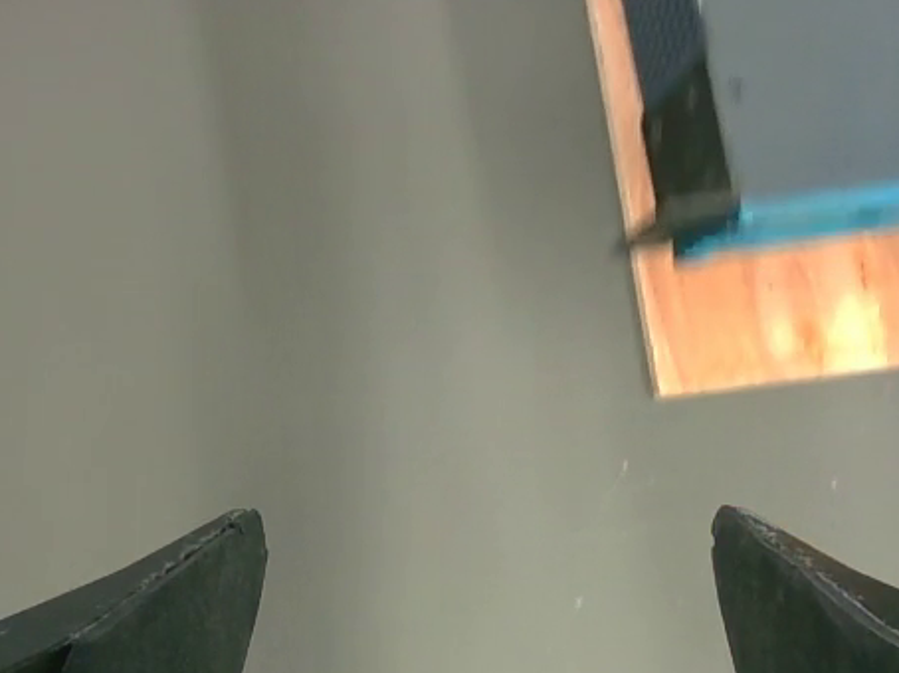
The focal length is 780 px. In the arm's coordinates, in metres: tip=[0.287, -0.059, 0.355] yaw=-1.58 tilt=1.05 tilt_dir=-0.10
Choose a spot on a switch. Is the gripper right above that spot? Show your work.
Switch: pixel (888, 72)
Spot straight below the gripper: (409, 551)
Offset right in the image: about 0.114 m
Offset up in the image: about 0.124 m
Image right, in the arm's axes = (cos(yaw), sin(yaw)) = (cos(-1.58), sin(-1.58)) = (-0.009, -1.000)
Image up, in the arm's axes = (-sin(yaw), cos(yaw)) = (1.000, -0.009)
Move = offset right * image right + offset up * image up = 0.114 * (-0.009, -1.000) + 0.124 * (1.000, -0.009) = (0.123, -0.115) m
New position = tip + move = (0.287, -0.059) + (0.123, -0.115) = (0.410, -0.174) m
Distance to move = sqrt(0.123^2 + (-0.115)^2) = 0.168 m
Lined up (within 0.02 m)? 0.168 >= 0.02, so no
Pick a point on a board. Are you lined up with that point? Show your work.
Board: pixel (789, 317)
Spot straight below the gripper: (409, 551)
Offset right in the image: about 0.256 m
Offset up in the image: about 0.157 m
Image right, in the arm's axes = (cos(yaw), sin(yaw)) = (cos(-1.58), sin(-1.58)) = (-0.009, -1.000)
Image up, in the arm's axes = (-sin(yaw), cos(yaw)) = (1.000, -0.009)
Move = offset right * image right + offset up * image up = 0.256 * (-0.009, -1.000) + 0.157 * (1.000, -0.009) = (0.155, -0.257) m
New position = tip + move = (0.287, -0.059) + (0.155, -0.257) = (0.442, -0.316) m
Distance to move = sqrt(0.155^2 + (-0.257)^2) = 0.300 m
Lined up (within 0.02 m)? 0.300 >= 0.02, so no
